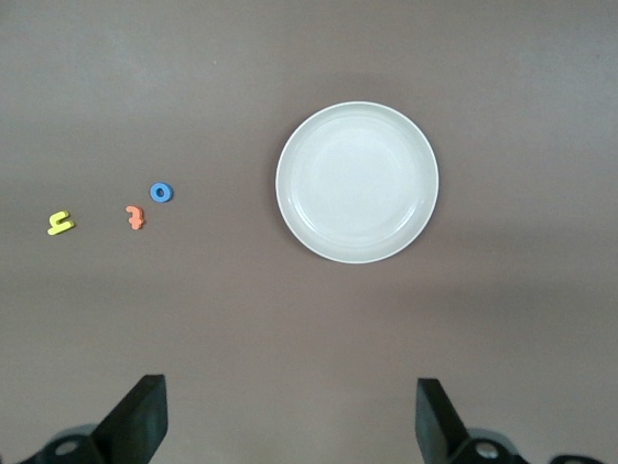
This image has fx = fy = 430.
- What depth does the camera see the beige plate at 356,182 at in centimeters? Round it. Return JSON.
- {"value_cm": 54}
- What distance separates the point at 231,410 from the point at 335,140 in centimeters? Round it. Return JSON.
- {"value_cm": 42}
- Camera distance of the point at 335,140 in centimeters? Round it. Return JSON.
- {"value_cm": 53}
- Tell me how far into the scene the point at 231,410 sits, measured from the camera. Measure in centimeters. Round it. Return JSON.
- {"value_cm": 63}
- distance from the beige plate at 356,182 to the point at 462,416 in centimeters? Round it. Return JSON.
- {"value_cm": 38}
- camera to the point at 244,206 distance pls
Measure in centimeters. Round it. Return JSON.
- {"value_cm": 56}
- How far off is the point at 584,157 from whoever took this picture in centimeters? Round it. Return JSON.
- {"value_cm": 52}
